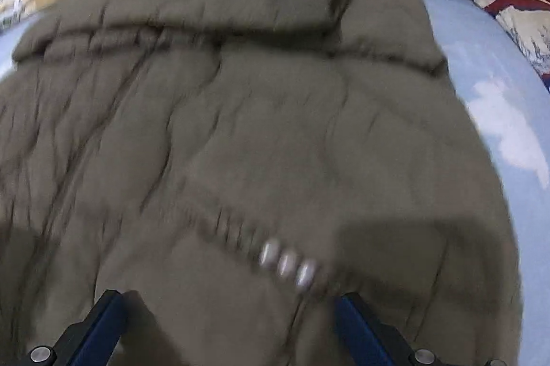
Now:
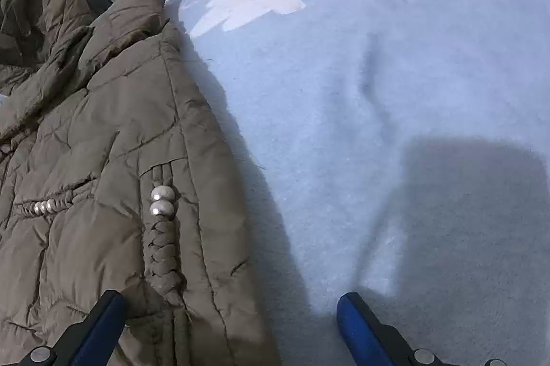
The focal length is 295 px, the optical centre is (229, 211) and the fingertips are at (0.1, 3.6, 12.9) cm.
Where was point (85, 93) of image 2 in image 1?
[337, 72]
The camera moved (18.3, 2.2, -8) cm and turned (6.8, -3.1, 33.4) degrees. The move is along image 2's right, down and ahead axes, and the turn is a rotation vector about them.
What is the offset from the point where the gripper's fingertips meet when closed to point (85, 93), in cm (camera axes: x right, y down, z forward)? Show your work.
Same point in image 1: (337, 72)
Lens distortion: too large to triangulate
Depth by eye ≈ 26.0 cm
Right of the camera ≈ -14.9 cm
Down from the camera ≈ -12.2 cm
From the fingertips = (right, down, depth) − fingertips = (-14.9, -12.2, 26.0) − (0.1, 3.6, 12.9) = (-15.0, -15.8, 13.1) cm
Would the fingertips close on that exact spot? no
